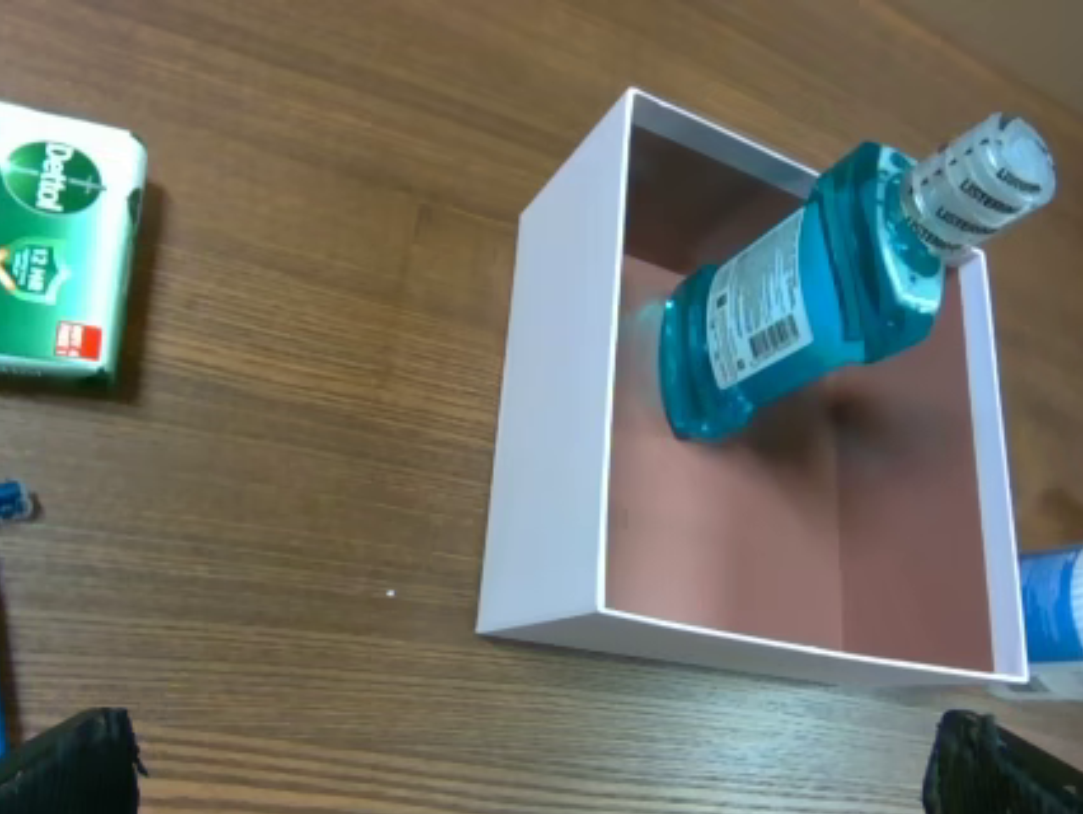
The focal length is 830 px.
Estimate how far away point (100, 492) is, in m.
0.269
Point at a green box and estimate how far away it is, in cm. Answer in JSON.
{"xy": [16, 301], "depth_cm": 24.8}
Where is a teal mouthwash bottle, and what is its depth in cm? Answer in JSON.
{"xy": [819, 303], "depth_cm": 29.4}
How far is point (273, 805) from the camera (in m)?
0.268
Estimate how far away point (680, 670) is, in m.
0.350
